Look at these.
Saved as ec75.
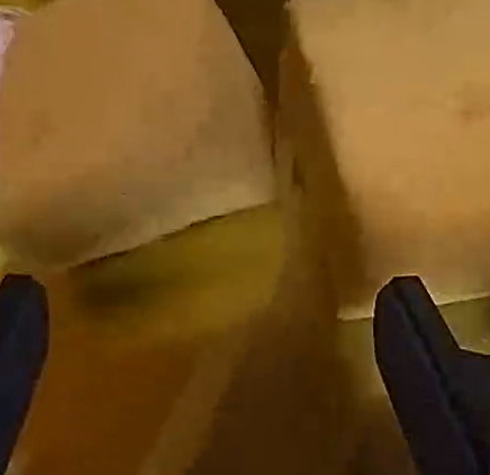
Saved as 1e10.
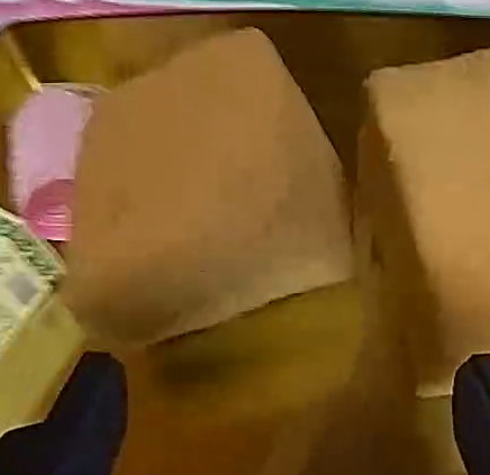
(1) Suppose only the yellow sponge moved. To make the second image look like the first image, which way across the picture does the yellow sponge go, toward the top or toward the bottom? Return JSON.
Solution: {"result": "toward the top"}
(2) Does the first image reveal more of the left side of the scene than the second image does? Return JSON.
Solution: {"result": "no"}
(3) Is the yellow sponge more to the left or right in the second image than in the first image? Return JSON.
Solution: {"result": "right"}
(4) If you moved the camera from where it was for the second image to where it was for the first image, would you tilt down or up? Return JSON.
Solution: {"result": "down"}
